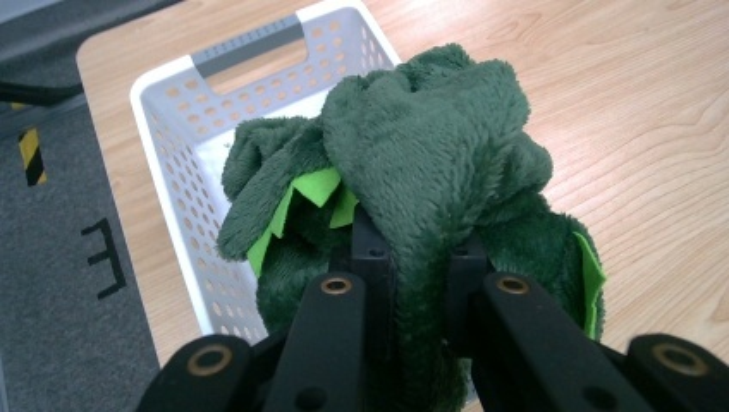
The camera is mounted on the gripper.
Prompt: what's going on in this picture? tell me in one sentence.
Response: a black gripper is holding a fuzzy dark green plush item with bright green trim over a white plastic basket on a wooden table.

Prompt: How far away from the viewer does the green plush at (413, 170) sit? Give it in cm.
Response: 8.2 centimeters.

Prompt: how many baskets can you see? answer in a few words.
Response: just one basket

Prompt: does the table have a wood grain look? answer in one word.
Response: yes

